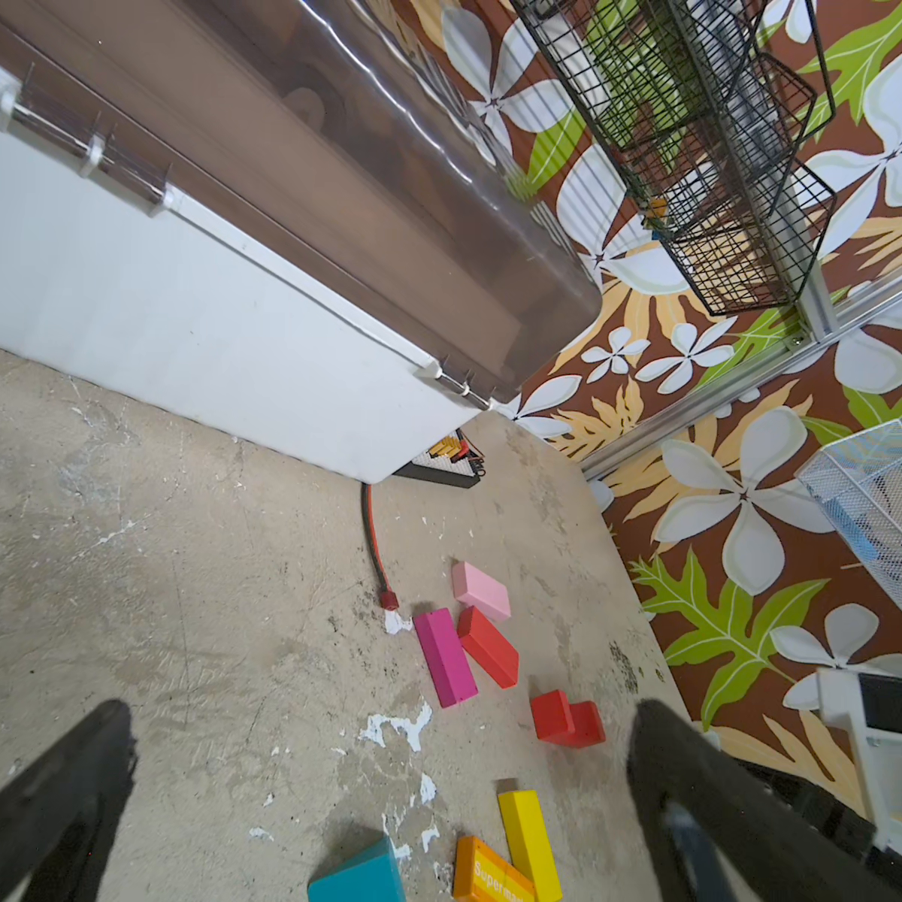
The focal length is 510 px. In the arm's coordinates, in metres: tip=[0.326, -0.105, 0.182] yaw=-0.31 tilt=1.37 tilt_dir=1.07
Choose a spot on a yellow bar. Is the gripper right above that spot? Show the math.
Yellow bar: pixel (532, 856)
Going straight down, the gripper lands at: (50, 882)
Error right in the picture: about 0.284 m
Error up in the picture: about 0.038 m
Picture right, in the arm's axes = (cos(yaw), sin(yaw)) = (cos(-0.31), sin(-0.31)) = (0.952, -0.305)
Picture up, in the arm's axes = (-sin(yaw), cos(yaw)) = (0.305, 0.952)
Move = error right * picture right + error up * picture up = 0.284 * (0.952, -0.305) + 0.038 * (0.305, 0.952) = (0.282, -0.050) m
Target = tip + move = (0.326, -0.105) + (0.282, -0.050) = (0.608, -0.155) m
Length of the move = sqrt(0.282^2 + (-0.050)^2) = 0.286 m
Lined up (within 0.02 m)? 0.286 >= 0.02, so no
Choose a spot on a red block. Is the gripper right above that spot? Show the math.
Red block: pixel (482, 640)
Going straight down, the gripper lands at: (50, 882)
Error right in the picture: about 0.252 m
Error up in the picture: about 0.165 m
Picture right, in the arm's axes = (cos(yaw), sin(yaw)) = (cos(-0.31), sin(-0.31)) = (0.952, -0.305)
Picture up, in the arm's axes = (-sin(yaw), cos(yaw)) = (0.305, 0.952)
Move = error right * picture right + error up * picture up = 0.252 * (0.952, -0.305) + 0.165 * (0.305, 0.952) = (0.290, 0.080) m
Target = tip + move = (0.326, -0.105) + (0.290, 0.080) = (0.616, -0.025) m
Length of the move = sqrt(0.290^2 + 0.080^2) = 0.301 m
Lined up (within 0.02 m)? 0.301 >= 0.02, so no
